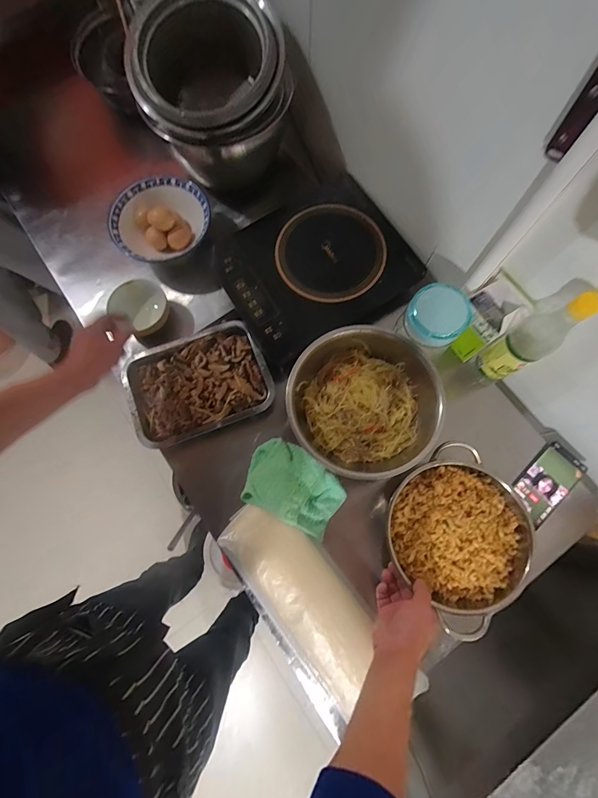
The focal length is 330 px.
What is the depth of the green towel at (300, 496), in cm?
57.4
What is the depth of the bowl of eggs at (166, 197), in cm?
66.3
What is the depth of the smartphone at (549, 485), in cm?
58.5
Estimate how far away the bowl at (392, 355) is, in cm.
56.3
